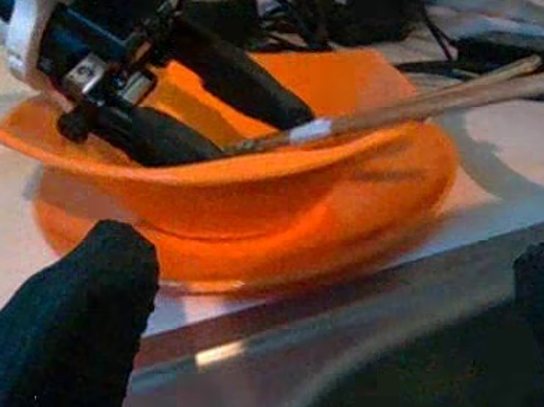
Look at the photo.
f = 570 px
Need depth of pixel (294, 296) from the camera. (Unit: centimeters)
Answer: 22.1 cm.
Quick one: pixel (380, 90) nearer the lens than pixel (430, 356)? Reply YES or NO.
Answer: NO.
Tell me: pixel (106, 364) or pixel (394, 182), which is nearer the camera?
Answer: Pixel (106, 364).
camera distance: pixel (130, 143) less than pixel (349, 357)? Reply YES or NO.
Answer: NO.
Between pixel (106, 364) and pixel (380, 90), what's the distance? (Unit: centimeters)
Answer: 23.9 cm.
